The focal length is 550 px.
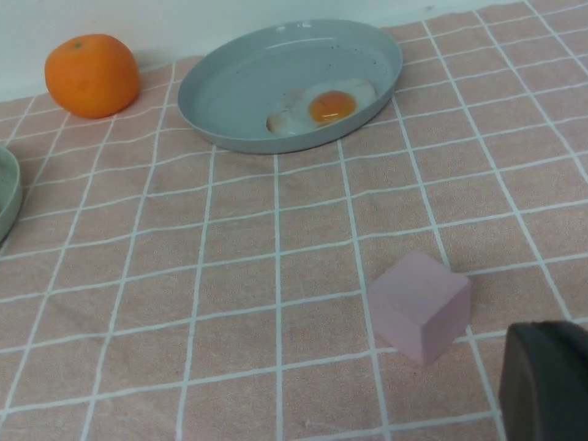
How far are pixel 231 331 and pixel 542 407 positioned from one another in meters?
0.23

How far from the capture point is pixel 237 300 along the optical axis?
0.32 meters

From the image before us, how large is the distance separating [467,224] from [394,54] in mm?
205

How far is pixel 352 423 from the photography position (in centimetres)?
24.8

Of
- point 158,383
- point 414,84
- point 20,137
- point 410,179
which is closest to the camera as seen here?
point 158,383

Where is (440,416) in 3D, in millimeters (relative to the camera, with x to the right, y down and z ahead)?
(65, 86, 241)

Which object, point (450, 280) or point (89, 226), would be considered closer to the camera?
point (450, 280)

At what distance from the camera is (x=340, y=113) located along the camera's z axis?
1.384ft

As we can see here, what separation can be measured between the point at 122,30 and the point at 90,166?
166mm

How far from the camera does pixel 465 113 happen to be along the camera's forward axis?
405mm

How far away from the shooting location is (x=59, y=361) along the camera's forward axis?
0.31 metres

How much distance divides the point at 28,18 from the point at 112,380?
1.277 ft

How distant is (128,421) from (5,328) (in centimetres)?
11.7

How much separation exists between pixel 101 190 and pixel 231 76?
0.542 feet

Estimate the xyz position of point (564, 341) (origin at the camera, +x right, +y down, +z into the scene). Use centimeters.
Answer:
(4.8, 2.2, 9.7)

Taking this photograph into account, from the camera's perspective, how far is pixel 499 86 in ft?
1.39

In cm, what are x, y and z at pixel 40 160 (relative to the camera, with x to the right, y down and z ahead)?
(-21.0, -5.0, 47.7)

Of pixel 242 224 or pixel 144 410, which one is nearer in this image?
pixel 144 410

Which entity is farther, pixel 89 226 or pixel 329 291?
pixel 89 226

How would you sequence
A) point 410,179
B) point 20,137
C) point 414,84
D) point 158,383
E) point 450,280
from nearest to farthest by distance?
point 450,280 → point 158,383 → point 410,179 → point 414,84 → point 20,137

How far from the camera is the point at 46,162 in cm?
47.3

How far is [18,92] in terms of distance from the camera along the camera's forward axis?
1.895 ft

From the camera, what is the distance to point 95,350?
0.31 metres
